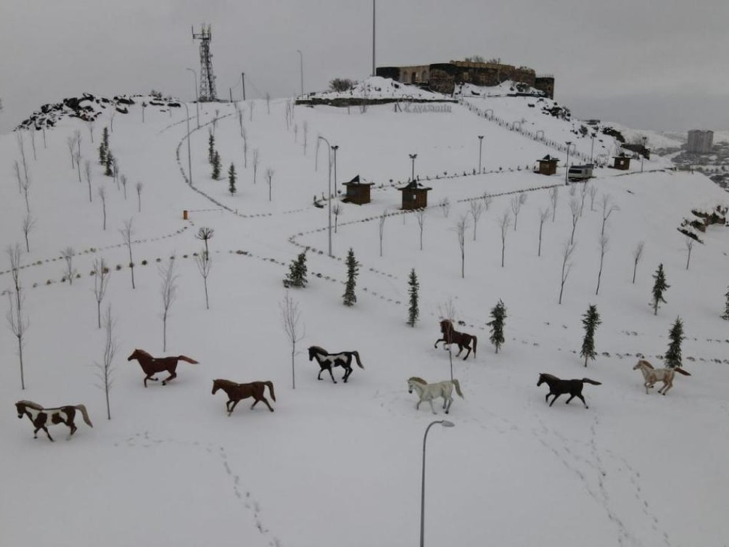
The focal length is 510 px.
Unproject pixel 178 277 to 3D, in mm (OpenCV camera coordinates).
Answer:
(-11185, 241, 30367)

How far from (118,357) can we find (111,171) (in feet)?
148

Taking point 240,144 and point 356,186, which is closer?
point 356,186

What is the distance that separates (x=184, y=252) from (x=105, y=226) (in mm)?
13127

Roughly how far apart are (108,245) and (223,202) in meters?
14.7

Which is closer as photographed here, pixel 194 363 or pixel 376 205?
pixel 194 363

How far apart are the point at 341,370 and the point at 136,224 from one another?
3116cm

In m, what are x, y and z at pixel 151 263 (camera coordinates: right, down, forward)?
(-14.26, -0.66, 33.79)

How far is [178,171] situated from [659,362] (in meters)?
55.5

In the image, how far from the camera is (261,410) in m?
18.4

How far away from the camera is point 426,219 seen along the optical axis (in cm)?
5006

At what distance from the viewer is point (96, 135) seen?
7468cm

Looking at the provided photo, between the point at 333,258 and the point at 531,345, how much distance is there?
16.0m

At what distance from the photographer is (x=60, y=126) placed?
77850 mm

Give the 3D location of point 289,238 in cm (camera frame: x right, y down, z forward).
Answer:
(-625, -294, 4232)

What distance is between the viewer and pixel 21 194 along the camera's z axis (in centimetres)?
5194

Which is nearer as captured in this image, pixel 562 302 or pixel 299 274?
pixel 299 274

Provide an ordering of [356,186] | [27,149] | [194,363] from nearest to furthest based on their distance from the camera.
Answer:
[194,363] < [356,186] < [27,149]

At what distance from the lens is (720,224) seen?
65453mm

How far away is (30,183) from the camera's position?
5434 cm

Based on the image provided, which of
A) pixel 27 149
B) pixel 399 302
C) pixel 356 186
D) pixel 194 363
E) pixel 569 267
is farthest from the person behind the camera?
pixel 27 149

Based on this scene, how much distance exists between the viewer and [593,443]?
18.8 meters

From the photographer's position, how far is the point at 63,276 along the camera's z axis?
105 feet
